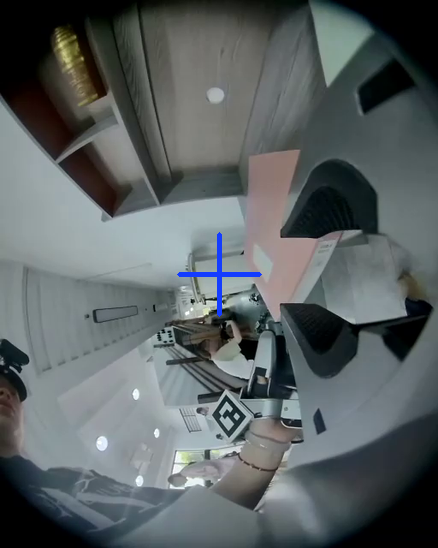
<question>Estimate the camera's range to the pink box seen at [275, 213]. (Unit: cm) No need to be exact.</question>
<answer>22</answer>
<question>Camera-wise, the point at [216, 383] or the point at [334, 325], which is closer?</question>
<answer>point at [334, 325]</answer>
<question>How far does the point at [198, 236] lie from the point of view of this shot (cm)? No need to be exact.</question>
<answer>104</answer>
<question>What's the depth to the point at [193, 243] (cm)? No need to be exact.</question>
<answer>117</answer>
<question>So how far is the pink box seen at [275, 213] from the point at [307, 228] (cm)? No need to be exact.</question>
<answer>16</answer>
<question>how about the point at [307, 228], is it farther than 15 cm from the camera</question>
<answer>No.</answer>
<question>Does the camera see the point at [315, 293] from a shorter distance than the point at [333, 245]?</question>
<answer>No.</answer>
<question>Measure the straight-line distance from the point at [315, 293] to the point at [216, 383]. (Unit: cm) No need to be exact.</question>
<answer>304</answer>
